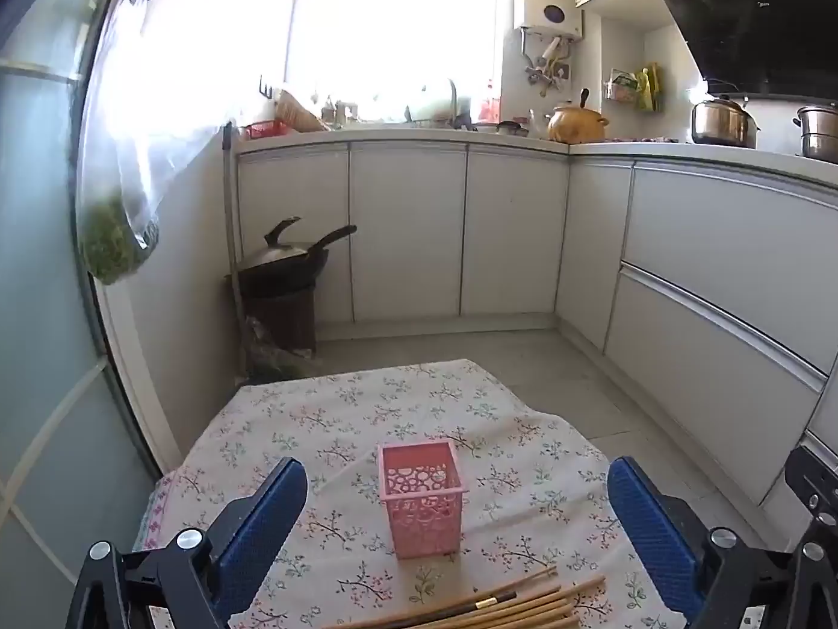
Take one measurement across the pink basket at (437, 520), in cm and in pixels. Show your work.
True span ≈ 6.9 cm
Edge pixels: (382, 502), (462, 495)
Apparent span = √((462 - 382)² + (502 - 495)²) = 80 px
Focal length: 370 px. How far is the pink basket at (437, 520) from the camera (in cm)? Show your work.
Distance from the camera = focal length · true span / apparent span = 370 · 6.9 / 80 = 31.9 cm
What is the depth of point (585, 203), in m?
1.17
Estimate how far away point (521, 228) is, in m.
1.30
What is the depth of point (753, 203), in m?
0.53
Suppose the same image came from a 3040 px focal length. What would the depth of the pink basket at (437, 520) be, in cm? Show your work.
Distance from the camera = focal length · true span / apparent span = 3040 · 6.9 / 80 = 262.2 cm
